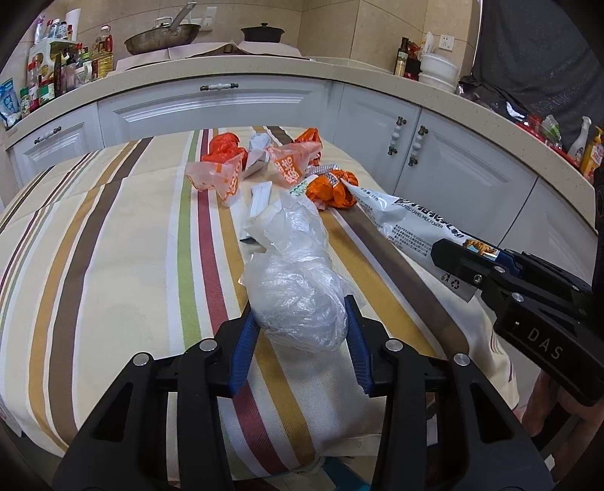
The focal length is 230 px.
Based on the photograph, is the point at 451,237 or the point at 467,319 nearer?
the point at 451,237

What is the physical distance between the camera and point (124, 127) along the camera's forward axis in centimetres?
47.7

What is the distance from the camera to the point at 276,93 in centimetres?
66.4

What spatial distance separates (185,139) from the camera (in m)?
0.379

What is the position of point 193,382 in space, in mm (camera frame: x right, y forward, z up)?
(-35, 58, -43)

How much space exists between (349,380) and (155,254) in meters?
0.175

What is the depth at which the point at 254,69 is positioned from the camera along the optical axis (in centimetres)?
55.6

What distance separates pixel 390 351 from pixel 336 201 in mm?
175

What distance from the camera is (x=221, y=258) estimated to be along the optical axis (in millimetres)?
176

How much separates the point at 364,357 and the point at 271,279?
0.050m

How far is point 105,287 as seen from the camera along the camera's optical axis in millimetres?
134

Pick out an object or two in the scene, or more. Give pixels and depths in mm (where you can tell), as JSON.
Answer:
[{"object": "striped cloth", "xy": [113, 234], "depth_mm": 176}, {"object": "clear plastic bag", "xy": [298, 294]}]

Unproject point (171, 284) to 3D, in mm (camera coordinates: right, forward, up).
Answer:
(-97, 151, -29)

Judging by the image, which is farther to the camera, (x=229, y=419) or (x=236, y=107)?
(x=236, y=107)

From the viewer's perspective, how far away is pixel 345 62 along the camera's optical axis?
74.1 centimetres

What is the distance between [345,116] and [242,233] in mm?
720

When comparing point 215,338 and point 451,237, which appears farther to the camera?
point 451,237

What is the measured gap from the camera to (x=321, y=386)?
0.375 ft
